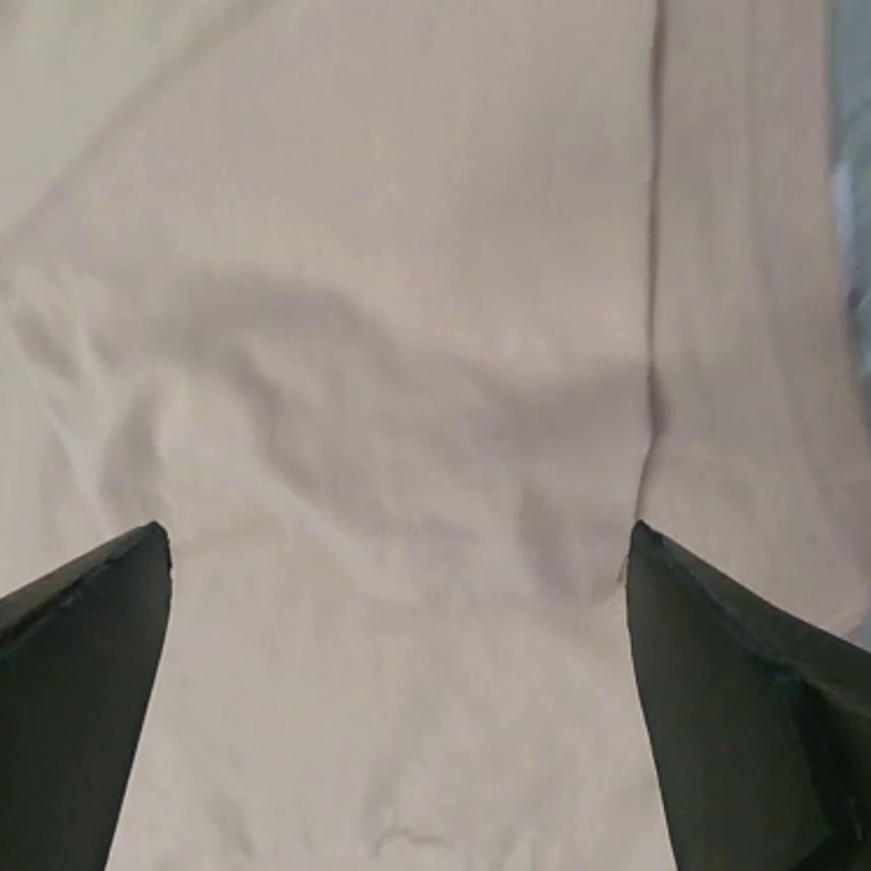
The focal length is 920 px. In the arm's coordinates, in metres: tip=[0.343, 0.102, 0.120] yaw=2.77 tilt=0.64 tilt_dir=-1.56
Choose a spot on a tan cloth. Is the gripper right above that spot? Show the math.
Tan cloth: at (275, 168)
Where the gripper would land: (517, 397)
Gap right in the image ≈ -0.068 m
Gap up in the image ≈ 0.061 m
Image right, in the arm's axes = (cos(yaw), sin(yaw)) = (cos(2.77), sin(2.77)) = (-0.932, 0.363)
Image up, in the arm's axes = (-sin(yaw), cos(yaw)) = (-0.363, -0.932)
Move = gap right * image right + gap up * image up = -0.068 * (-0.932, 0.363) + 0.061 * (-0.363, -0.932) = (0.041, -0.082) m
New position = tip + move = (0.343, 0.102) + (0.041, -0.082) = (0.384, 0.020) m
Length of the move = sqrt(0.041^2 + (-0.082)^2) = 0.092 m
Lined up (within 0.02 m)? 0.092 >= 0.02, so no
